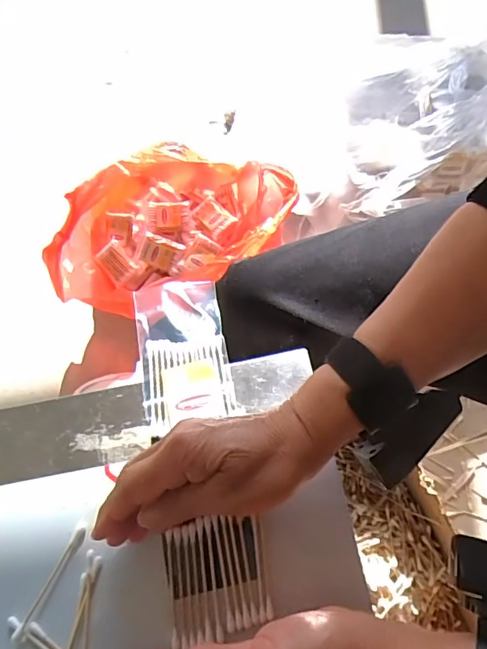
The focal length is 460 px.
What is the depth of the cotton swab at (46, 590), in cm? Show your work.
Edges: (77, 528), (50, 648)
True size ≈ 8.0 cm
Size in the image = √((77 - 50)² + (648 - 528)²) = 123 px
Distance from the camera = focal length · true size / size in the image = 460 · 8.0 / 123 = 29.9 cm
